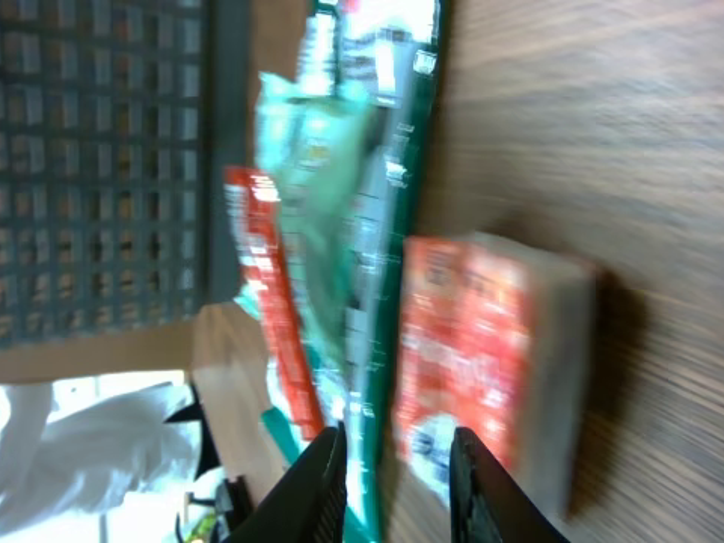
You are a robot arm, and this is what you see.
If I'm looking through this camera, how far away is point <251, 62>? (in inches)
Depth: 17.2 inches.
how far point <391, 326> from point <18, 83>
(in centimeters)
Looks like 34.8 centimeters.
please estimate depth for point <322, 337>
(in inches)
The depth is 8.1 inches.
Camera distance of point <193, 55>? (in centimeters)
43.1 centimeters from the camera.
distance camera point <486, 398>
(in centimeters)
It's about 11.7 centimeters away.
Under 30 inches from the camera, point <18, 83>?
yep
